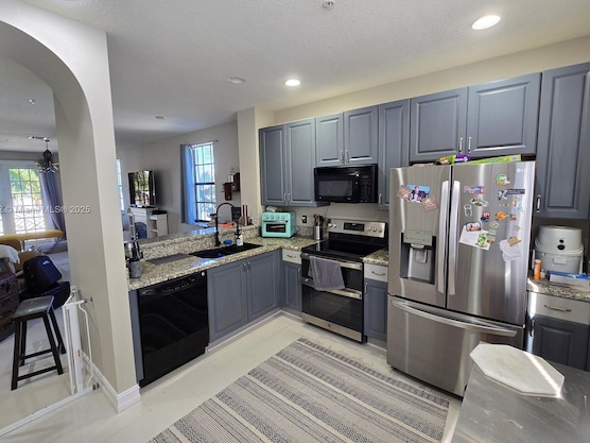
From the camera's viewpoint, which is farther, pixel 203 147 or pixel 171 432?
pixel 203 147

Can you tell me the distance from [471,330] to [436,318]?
225mm

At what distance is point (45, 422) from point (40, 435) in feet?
0.37

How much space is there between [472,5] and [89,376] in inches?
153

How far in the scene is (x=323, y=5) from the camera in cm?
153

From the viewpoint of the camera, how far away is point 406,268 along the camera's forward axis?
2.24 meters

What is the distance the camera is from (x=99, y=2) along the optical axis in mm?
1441

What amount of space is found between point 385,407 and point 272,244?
190 centimetres

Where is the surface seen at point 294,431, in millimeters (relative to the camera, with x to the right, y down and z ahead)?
(-5, 1384, 1865)

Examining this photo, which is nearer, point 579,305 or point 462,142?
point 579,305

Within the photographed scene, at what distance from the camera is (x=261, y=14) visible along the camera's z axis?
62.7 inches

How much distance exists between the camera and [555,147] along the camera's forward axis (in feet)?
6.19

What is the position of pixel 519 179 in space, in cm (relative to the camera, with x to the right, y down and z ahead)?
(139, -27, 169)

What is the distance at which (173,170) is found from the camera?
5.89m

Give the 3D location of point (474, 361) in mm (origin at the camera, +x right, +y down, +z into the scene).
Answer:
(783, 607, 1219)

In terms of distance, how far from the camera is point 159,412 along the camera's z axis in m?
2.02

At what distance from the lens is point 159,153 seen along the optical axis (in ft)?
20.1

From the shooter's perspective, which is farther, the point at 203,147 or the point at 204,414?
the point at 203,147

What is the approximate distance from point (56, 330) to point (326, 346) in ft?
8.08

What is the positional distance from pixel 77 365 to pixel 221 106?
120 inches

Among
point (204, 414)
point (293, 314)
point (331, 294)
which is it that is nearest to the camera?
point (204, 414)

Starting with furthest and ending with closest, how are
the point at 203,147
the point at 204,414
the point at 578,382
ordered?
the point at 203,147 > the point at 204,414 > the point at 578,382

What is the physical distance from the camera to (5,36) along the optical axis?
1479 mm
